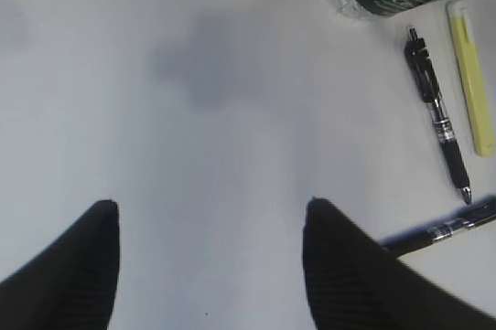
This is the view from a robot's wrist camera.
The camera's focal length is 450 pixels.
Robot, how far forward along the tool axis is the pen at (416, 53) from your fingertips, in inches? 9.3 inches.
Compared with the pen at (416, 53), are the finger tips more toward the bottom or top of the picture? Bottom.
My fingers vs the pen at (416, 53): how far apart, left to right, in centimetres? 15.6 centimetres right.
